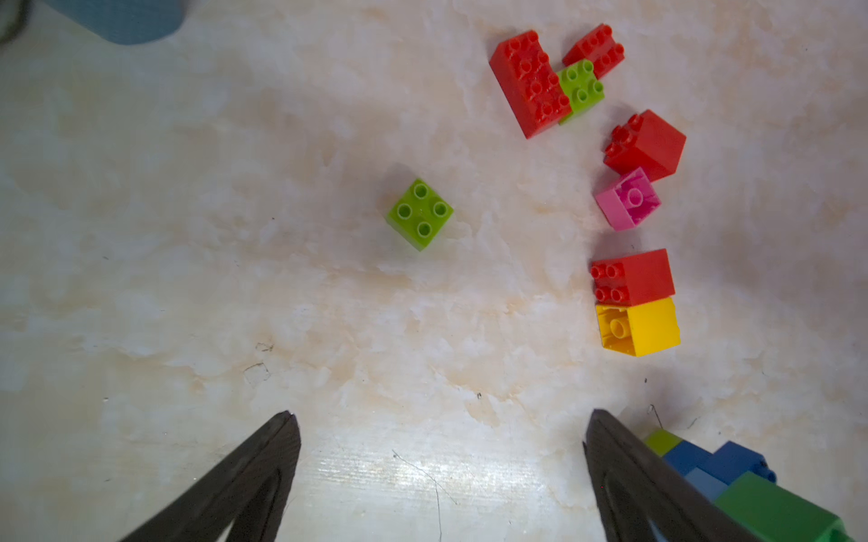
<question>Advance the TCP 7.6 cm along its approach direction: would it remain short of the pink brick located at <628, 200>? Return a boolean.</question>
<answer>True</answer>
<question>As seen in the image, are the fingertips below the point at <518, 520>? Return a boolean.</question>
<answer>False.</answer>
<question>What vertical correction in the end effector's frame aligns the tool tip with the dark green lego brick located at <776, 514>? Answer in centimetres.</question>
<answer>Down 9.4 cm.</answer>
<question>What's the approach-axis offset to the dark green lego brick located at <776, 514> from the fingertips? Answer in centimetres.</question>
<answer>2.2 cm.</answer>
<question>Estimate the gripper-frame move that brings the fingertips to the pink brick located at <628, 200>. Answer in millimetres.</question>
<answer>Right 141 mm / up 23 mm / forward 156 mm.</answer>
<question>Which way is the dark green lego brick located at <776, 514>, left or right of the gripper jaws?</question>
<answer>Right.</answer>
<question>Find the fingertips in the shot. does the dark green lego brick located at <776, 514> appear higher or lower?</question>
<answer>Lower.</answer>
